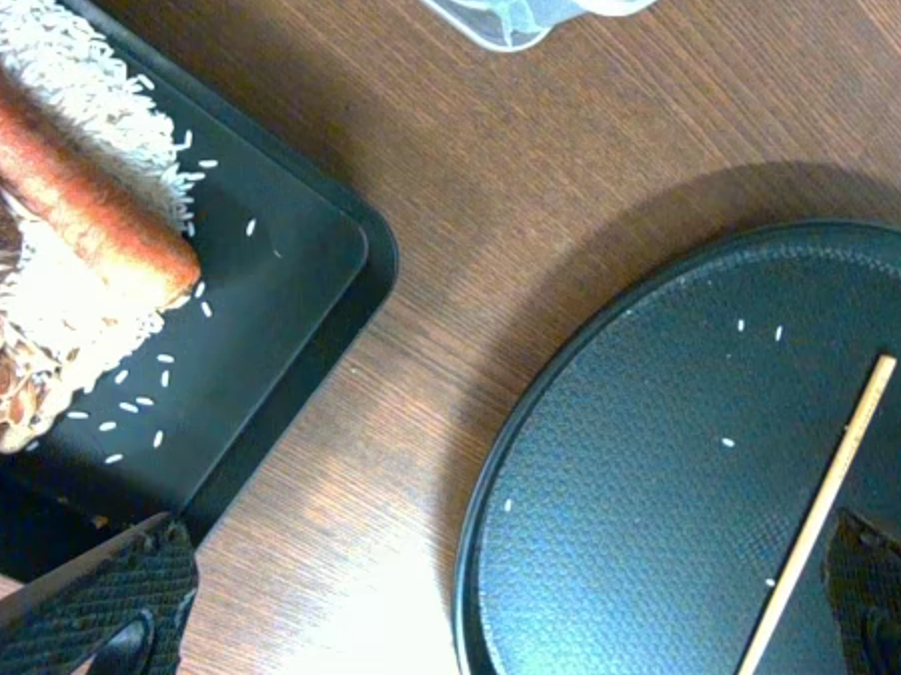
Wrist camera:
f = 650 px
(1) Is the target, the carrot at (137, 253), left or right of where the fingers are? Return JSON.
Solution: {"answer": "left"}
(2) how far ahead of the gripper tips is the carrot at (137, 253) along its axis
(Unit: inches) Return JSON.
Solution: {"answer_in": 5.6}
